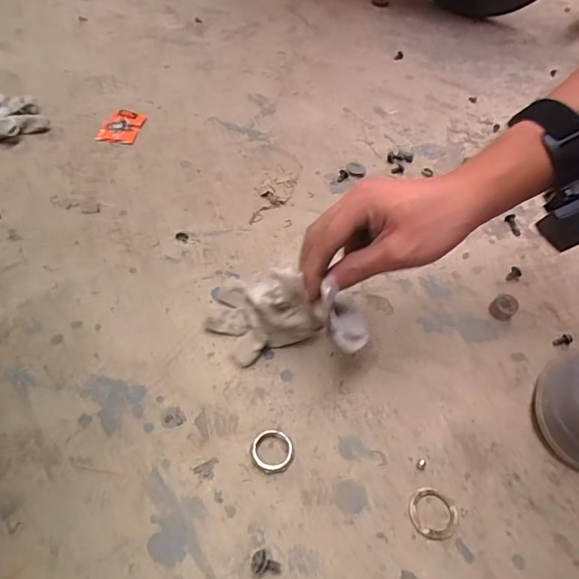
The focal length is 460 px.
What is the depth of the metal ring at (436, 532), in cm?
33.0
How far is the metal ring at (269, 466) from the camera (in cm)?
35.0
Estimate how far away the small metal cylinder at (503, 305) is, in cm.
44.5
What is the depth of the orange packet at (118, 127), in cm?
60.5
